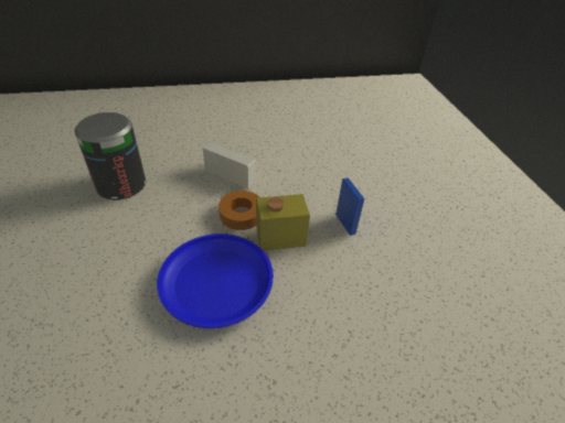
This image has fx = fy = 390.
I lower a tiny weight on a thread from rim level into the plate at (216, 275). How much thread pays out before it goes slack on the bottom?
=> 13 mm
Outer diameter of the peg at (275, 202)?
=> 21 mm
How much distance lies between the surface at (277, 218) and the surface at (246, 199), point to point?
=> 102 mm
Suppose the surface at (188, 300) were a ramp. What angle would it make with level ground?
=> 0°
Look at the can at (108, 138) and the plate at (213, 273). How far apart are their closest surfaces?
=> 140 mm
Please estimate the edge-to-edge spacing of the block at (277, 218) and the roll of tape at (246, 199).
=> 5 mm
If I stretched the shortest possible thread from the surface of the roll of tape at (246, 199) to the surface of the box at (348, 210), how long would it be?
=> 107 mm
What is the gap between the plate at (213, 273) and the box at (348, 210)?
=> 127 mm
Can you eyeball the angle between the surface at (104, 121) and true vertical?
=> 90°
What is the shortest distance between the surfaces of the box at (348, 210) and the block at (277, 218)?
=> 59 mm
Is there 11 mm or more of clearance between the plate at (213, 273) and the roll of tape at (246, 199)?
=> Yes
